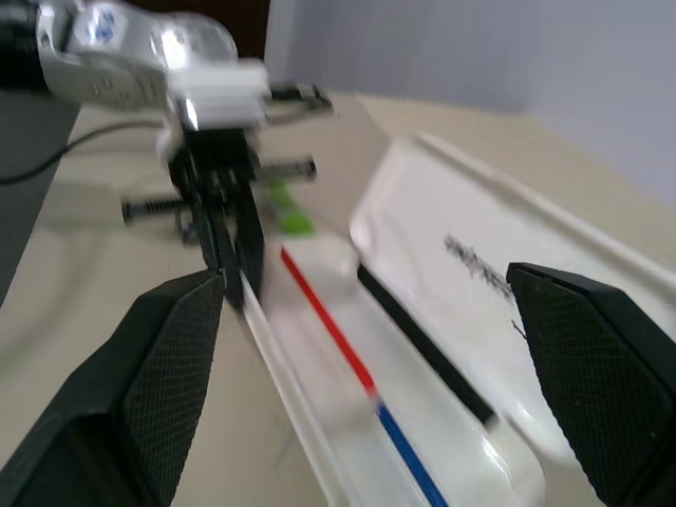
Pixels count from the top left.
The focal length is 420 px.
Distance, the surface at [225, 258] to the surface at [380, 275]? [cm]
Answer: 12.0 centimetres
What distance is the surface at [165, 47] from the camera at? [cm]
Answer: 26.3 centimetres
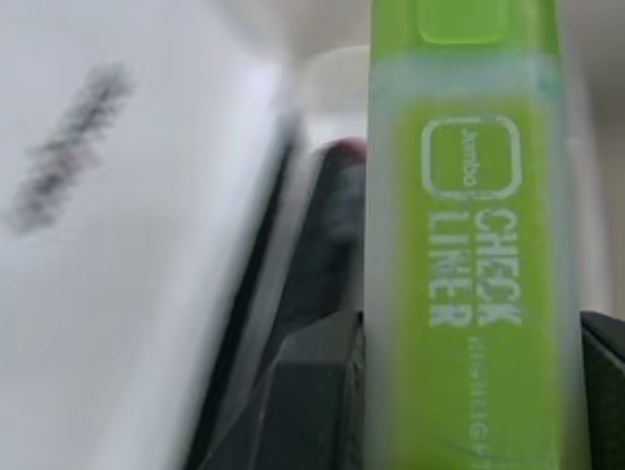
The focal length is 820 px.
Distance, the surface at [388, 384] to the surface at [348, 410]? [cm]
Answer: 1.0 centimetres
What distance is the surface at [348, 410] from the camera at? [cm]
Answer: 7.4 centimetres
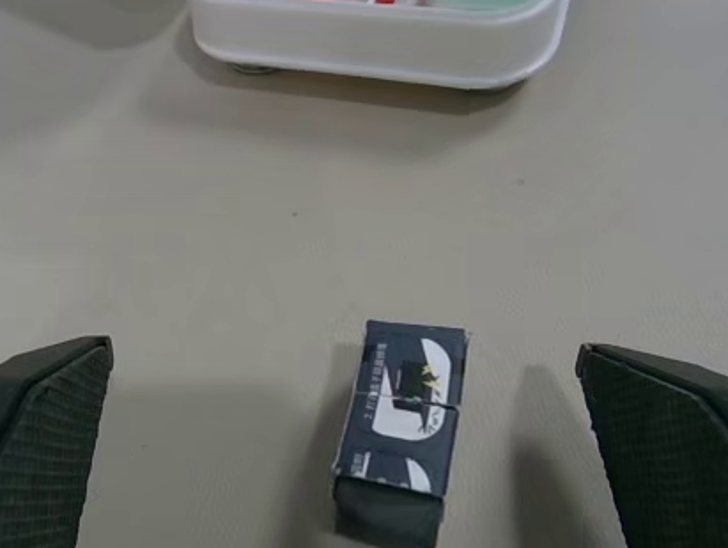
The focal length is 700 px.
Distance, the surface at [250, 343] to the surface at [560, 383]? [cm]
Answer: 5.8 centimetres
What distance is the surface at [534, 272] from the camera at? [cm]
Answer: 14.1 centimetres
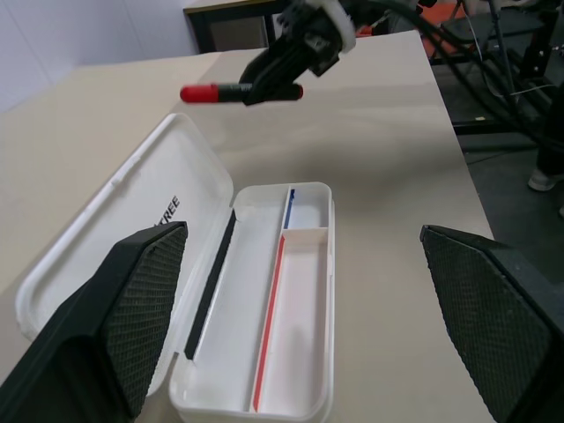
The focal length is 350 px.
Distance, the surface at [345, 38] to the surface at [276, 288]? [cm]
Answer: 20.3 centimetres
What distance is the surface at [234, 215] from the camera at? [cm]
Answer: 31.2 centimetres
